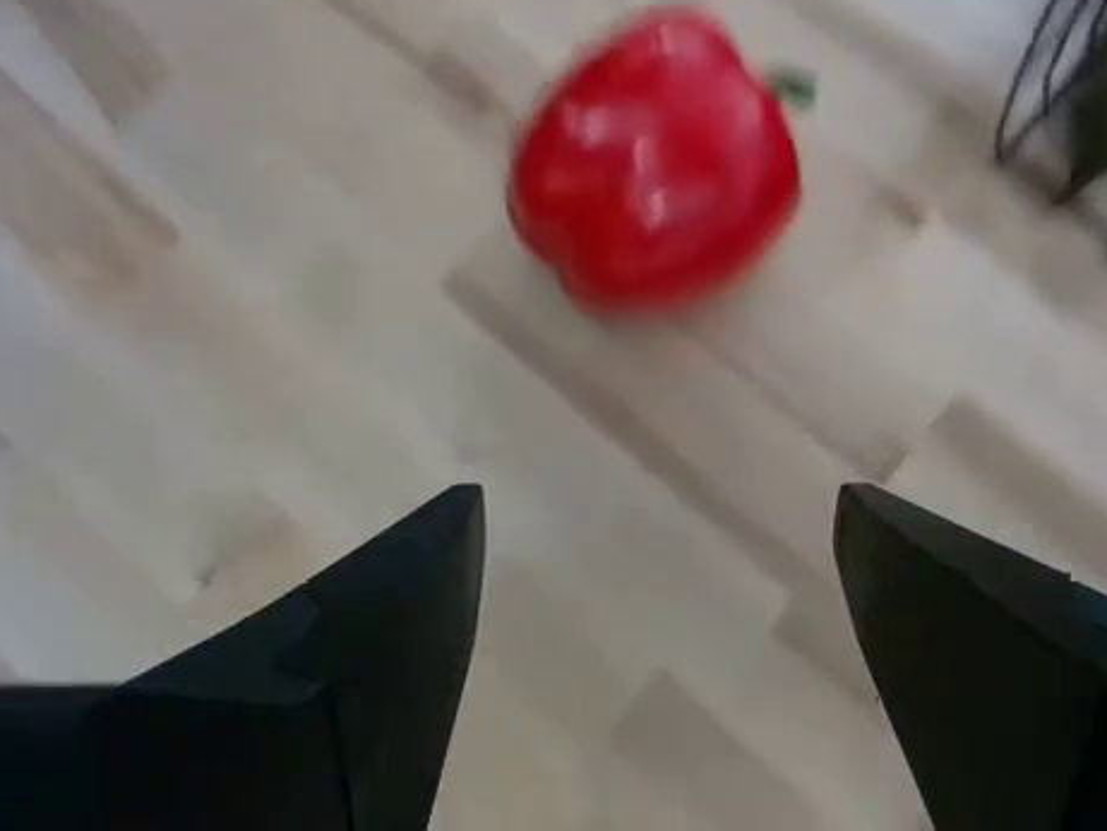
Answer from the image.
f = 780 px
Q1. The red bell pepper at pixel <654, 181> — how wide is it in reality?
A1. approx. 7.1 cm

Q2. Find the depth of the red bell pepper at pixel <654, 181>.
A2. approx. 20.1 cm

